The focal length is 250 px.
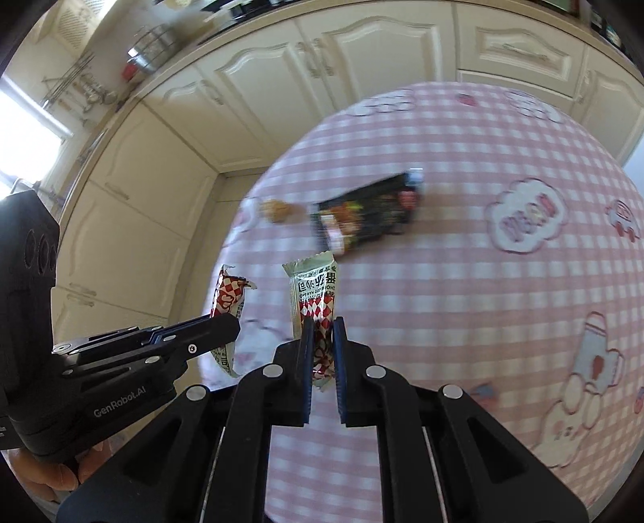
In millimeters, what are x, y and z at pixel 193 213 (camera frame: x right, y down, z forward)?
(-678, -256, 1174)

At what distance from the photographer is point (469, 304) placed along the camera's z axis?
15.2 cm

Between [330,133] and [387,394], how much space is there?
0.256 meters

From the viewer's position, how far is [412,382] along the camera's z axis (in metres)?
0.149

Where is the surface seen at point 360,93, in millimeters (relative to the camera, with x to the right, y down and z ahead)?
(124, -531, 645)

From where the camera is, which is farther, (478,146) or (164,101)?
(164,101)

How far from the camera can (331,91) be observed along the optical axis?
0.664 metres

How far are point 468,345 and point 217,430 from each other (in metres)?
0.159

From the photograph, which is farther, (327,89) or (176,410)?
(327,89)

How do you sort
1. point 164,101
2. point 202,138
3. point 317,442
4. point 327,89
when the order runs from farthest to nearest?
point 202,138 → point 164,101 → point 327,89 → point 317,442

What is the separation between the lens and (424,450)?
4.2cm

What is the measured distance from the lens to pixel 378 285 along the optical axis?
0.179 metres

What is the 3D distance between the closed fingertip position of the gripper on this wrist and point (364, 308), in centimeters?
5.7

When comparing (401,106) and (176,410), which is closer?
(176,410)

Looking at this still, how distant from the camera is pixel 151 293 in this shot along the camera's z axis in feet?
3.193

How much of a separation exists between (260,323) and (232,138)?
1.061 metres

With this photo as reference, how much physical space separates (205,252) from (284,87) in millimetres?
921

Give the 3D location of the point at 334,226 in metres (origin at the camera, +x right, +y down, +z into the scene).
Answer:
(0.011, -0.029, 0.202)

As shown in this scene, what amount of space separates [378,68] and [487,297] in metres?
0.697

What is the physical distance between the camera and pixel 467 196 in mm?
176

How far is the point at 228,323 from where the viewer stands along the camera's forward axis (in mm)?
140

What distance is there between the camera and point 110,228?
73.4cm

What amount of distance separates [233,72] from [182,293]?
42.08 inches

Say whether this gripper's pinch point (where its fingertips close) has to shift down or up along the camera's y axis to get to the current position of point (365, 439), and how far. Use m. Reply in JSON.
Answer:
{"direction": "down", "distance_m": 0.092}

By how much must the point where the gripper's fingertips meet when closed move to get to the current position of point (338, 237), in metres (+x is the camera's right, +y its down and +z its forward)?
(0.012, -0.056, 0.068)

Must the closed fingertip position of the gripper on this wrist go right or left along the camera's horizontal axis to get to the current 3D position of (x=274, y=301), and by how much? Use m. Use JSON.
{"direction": "left", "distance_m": 0.040}

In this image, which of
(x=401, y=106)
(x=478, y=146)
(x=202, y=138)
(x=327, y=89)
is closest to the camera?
(x=478, y=146)
